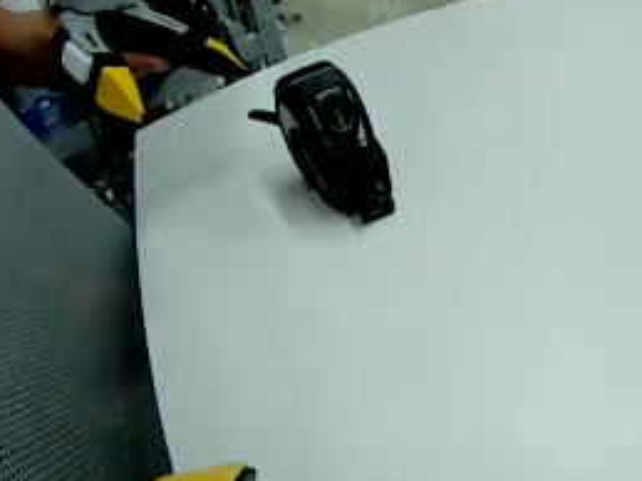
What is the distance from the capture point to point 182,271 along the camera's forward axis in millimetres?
349

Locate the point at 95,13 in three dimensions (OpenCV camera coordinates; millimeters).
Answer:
(-198, -174, 374)

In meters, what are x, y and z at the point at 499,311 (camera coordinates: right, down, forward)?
(0.081, 0.033, 0.231)

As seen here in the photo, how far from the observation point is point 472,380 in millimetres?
207

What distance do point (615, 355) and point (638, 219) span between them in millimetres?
98

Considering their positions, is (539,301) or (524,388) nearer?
(524,388)

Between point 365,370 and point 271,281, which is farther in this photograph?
point 271,281

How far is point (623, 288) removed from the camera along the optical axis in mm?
213

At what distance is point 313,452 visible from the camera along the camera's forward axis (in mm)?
207

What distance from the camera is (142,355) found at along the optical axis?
13.13 inches

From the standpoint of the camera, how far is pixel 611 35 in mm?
468

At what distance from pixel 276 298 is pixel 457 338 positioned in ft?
0.359

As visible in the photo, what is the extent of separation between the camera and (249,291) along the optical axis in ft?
1.011

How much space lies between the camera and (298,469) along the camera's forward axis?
0.662 feet

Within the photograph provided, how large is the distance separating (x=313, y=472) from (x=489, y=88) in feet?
1.185

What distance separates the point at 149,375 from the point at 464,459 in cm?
21.8

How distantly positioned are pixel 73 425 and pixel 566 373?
0.755ft

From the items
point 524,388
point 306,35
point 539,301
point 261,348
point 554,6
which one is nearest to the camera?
point 524,388

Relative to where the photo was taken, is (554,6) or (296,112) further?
(554,6)

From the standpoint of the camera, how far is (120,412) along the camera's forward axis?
268 millimetres

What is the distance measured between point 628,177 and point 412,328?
0.165m

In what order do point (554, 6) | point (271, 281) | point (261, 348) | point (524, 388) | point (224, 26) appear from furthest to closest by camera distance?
1. point (224, 26)
2. point (554, 6)
3. point (271, 281)
4. point (261, 348)
5. point (524, 388)

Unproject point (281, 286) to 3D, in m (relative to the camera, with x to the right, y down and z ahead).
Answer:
(-0.023, 0.026, 0.301)
